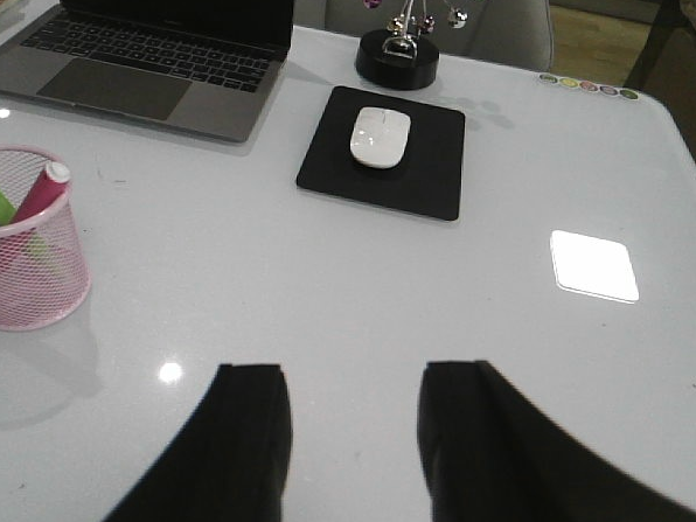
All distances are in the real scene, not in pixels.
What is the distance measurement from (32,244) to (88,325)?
81 mm

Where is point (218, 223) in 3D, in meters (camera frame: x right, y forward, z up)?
(-0.115, 0.511, 0.033)

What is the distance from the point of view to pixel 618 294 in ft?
1.703

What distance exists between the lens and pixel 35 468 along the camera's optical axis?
346 millimetres

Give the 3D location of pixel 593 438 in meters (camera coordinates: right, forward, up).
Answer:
(0.174, 0.415, -0.125)

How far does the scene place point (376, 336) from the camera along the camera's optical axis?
1.473 feet

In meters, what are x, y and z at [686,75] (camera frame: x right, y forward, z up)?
(0.805, 1.383, 0.442)

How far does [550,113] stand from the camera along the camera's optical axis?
0.727 meters

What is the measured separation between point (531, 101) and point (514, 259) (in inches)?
12.11

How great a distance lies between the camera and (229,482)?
76 millimetres

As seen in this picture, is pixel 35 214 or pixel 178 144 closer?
pixel 35 214

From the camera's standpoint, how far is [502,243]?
0.546m

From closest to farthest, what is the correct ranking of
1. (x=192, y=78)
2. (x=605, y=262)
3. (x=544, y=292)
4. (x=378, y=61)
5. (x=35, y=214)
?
1. (x=35, y=214)
2. (x=544, y=292)
3. (x=605, y=262)
4. (x=192, y=78)
5. (x=378, y=61)

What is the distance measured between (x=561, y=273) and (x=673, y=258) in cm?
12.6

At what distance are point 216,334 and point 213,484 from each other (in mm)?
363

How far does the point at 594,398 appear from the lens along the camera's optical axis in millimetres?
438

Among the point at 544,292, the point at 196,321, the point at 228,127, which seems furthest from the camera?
the point at 228,127

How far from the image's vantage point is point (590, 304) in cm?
50.6

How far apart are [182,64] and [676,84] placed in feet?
4.125

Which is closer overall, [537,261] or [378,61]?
[537,261]

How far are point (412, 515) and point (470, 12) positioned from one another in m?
0.770

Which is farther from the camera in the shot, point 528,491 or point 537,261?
point 537,261

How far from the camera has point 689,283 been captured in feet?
1.782
